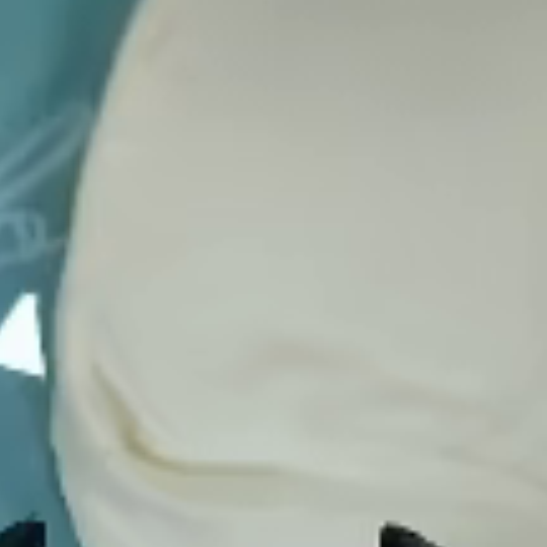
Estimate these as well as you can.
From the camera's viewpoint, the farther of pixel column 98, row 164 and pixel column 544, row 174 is pixel column 544, row 174.
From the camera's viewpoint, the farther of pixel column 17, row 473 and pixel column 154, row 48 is pixel column 17, row 473.
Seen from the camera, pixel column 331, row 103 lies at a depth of 23.6 cm.
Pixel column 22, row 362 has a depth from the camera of 24.6 cm.
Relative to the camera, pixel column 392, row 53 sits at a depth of 23.4 cm.
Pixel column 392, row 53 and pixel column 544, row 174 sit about 5.0 cm from each other.
